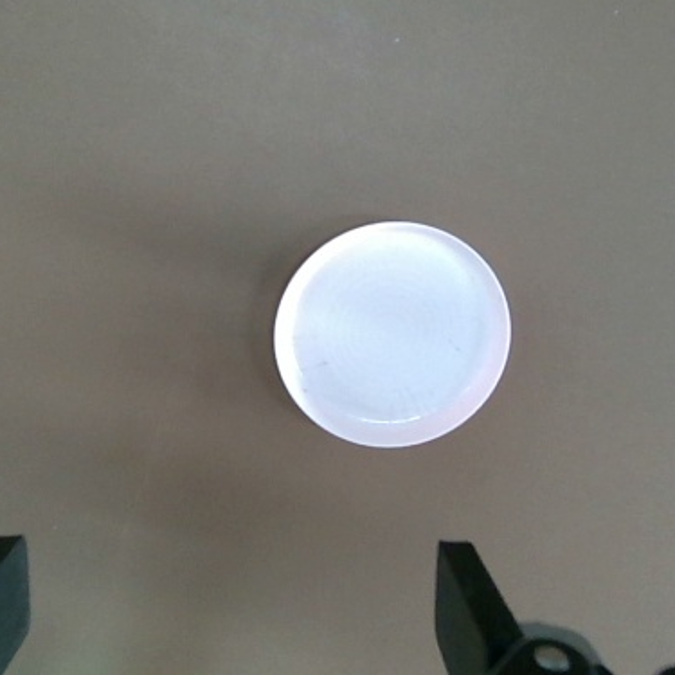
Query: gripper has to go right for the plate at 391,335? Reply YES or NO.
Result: YES
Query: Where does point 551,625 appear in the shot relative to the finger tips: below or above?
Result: below
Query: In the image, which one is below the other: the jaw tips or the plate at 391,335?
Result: the jaw tips
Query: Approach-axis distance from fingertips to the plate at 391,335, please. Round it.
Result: around 40 centimeters
